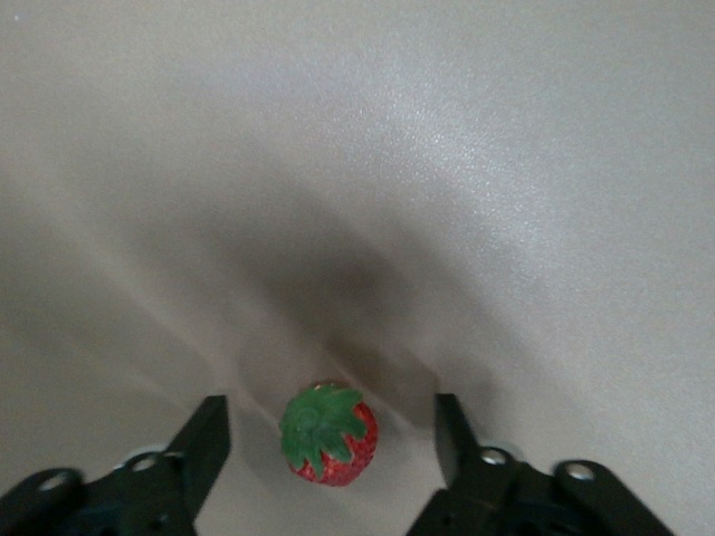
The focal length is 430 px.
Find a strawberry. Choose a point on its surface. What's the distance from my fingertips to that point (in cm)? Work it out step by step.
Where the fingertips would meet: at (331, 427), depth ≈ 16.4 cm
Strawberry: at (329, 427), depth ≈ 13.7 cm
Forward = object depth - fingertip depth = 13.7 - 16.4 = -2.7 cm
Right of the fingertips ≈ 0.1 cm
Down from the fingertips ≈ -1.0 cm
Distance = √(forward² + right² + down²) = √((-2.7)² + 0.1² + (-1.0)²) = 2.9 cm
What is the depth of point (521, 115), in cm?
14.0
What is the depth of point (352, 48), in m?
0.14
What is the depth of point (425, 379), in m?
0.16
